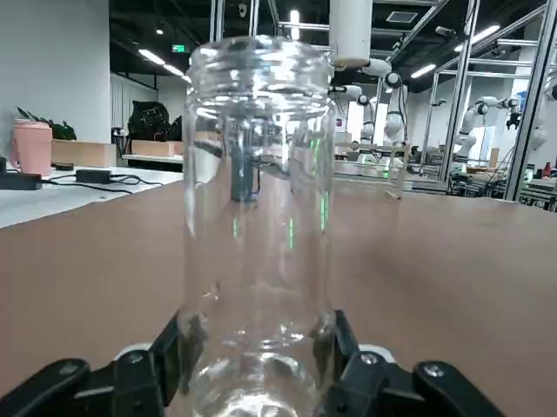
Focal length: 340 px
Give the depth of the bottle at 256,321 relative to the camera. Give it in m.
0.105 m
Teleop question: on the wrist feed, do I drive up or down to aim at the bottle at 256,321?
up
